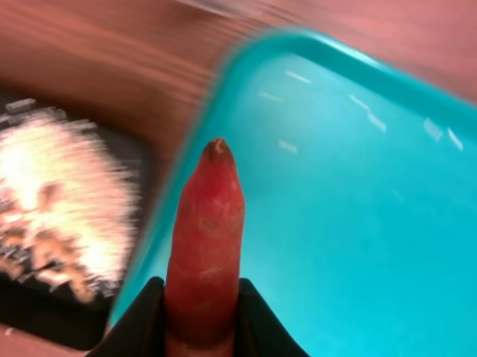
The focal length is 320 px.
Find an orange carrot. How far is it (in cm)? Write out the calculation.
Location: (202, 281)
Edges: (171, 245), (240, 251)
Span in pixels = sqrt((240 - 171)^2 + (251 - 245)^2) = 69 px
True span: about 1.8 cm
Distance = focal length * true span / span in pixels = 320 * 1.8 / 69 = 8.3 cm
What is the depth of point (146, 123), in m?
0.24
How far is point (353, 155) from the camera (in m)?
0.23
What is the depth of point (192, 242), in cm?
7.9
